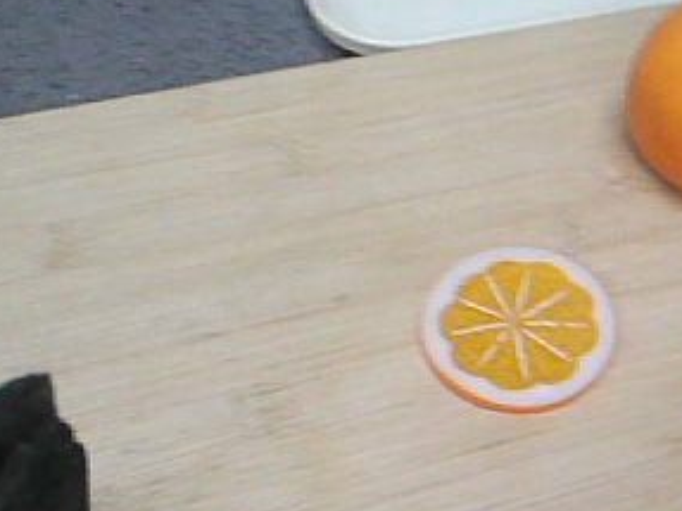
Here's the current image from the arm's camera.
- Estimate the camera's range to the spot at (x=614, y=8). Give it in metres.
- 0.454 m
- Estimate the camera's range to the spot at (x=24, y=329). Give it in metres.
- 0.347 m
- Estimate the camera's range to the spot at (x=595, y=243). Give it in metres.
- 0.361 m
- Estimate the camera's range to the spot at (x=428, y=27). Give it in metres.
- 0.449 m
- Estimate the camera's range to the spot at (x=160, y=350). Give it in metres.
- 0.340 m
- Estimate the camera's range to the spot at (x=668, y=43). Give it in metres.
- 0.355 m
